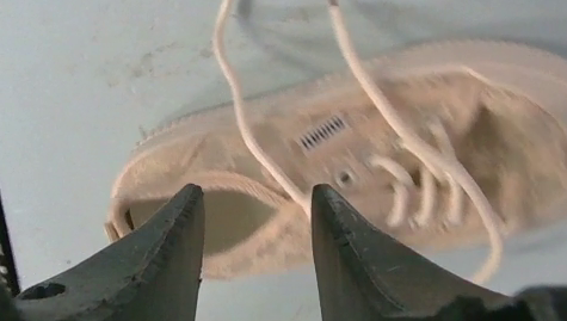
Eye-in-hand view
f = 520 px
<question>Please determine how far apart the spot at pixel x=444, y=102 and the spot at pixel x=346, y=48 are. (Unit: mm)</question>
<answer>56 millimetres</answer>
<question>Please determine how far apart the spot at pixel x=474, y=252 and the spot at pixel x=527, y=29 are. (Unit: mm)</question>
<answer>124 millimetres</answer>
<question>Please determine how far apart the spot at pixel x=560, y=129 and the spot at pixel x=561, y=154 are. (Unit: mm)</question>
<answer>11 millimetres</answer>
